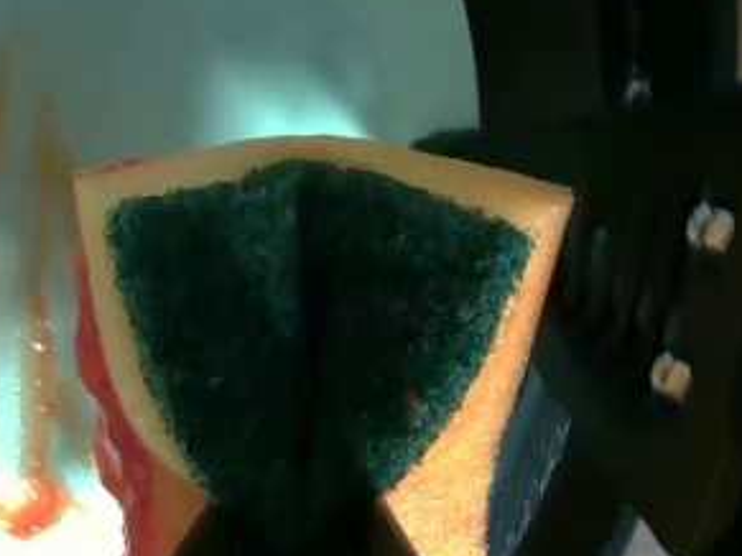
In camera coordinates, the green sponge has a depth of 3.2 inches.
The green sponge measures 1.4 inches across.
